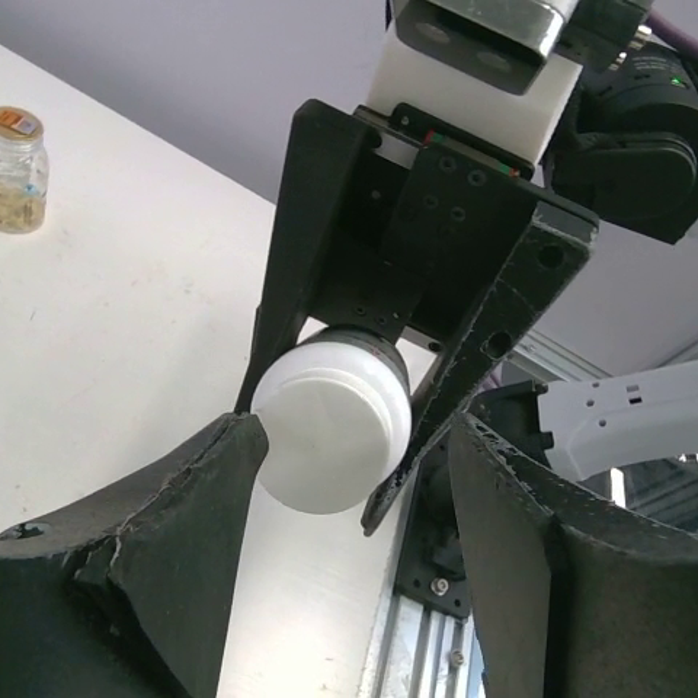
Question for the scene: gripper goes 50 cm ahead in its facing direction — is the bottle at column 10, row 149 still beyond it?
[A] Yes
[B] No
[B]
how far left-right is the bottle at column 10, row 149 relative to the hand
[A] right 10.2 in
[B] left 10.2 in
[B]
